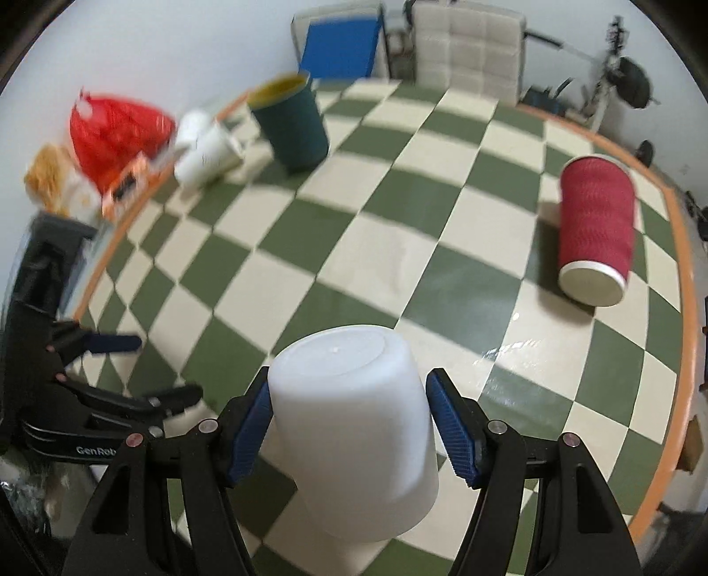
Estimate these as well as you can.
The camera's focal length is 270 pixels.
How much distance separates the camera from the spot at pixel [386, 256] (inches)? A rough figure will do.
10
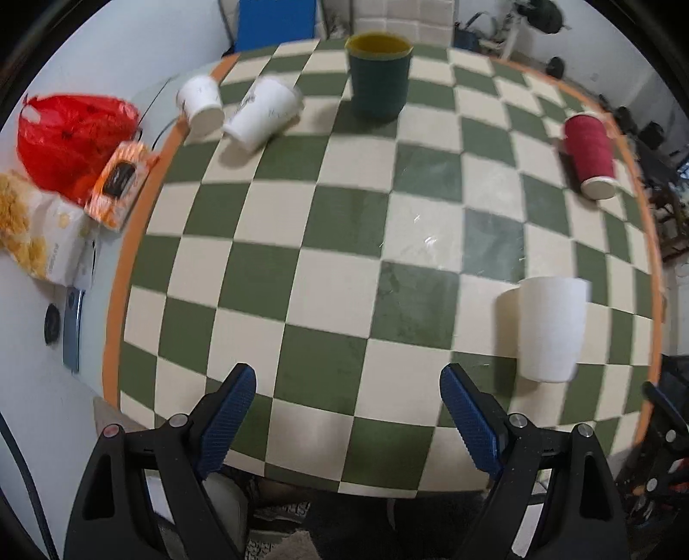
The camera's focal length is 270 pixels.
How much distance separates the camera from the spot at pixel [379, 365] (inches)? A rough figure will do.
9
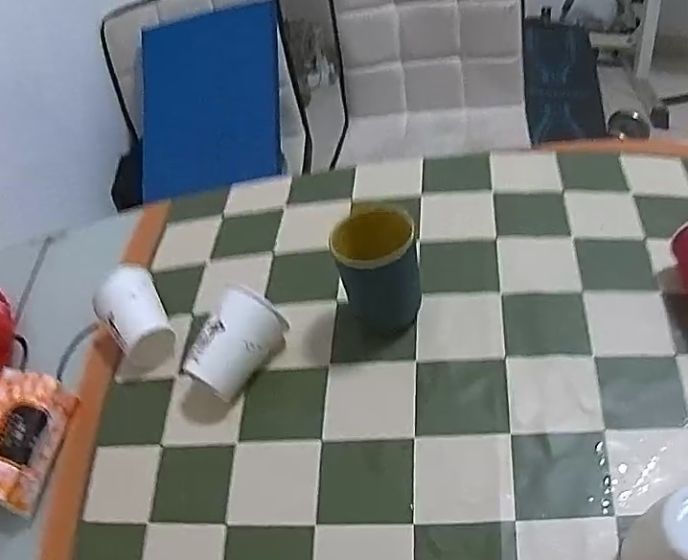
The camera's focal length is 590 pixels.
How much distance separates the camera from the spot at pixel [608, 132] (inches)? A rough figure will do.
68
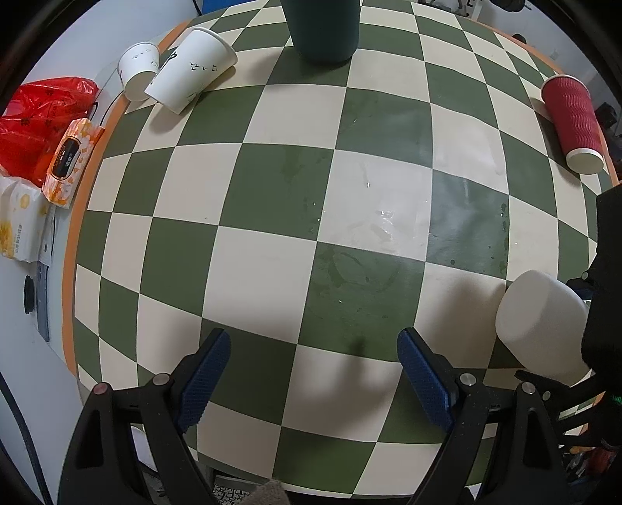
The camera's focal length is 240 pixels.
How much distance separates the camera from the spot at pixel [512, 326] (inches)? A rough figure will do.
4
